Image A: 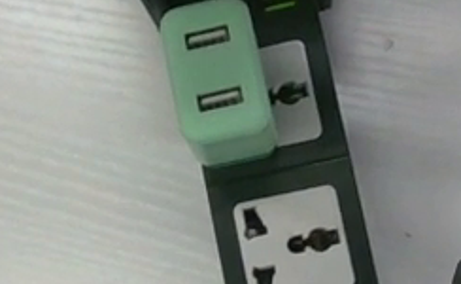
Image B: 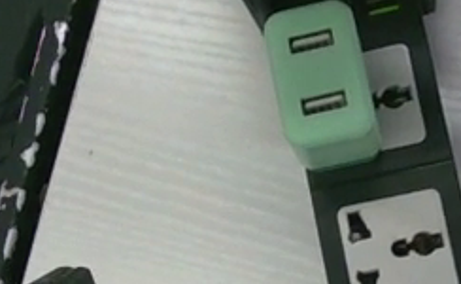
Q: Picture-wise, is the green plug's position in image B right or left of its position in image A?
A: Right.
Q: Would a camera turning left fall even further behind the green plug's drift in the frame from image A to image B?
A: Yes.
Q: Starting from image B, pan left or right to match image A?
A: Right.
